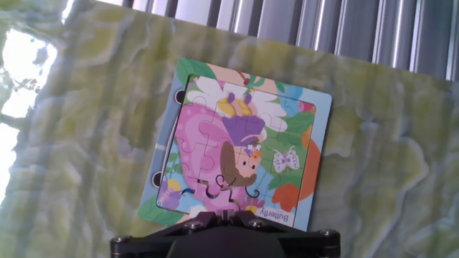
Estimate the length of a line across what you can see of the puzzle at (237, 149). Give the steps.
Physical size ≈ 13.8 cm
Endpoints: (169, 136), (317, 165)
Size in pixels = √((317 - 169)² + (165 - 136)²) = 151 px
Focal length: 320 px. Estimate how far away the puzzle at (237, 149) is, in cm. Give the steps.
Depth = focal length · physical size / size in pixels = 320 · 13.8 / 151 = 29.2 cm
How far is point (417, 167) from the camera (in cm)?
31.3
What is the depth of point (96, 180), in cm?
28.5
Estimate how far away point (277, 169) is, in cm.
29.5
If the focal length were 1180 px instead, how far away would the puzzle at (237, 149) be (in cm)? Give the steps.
Depth = focal length · physical size / size in pixels = 1180 · 13.8 / 151 = 107.8 cm
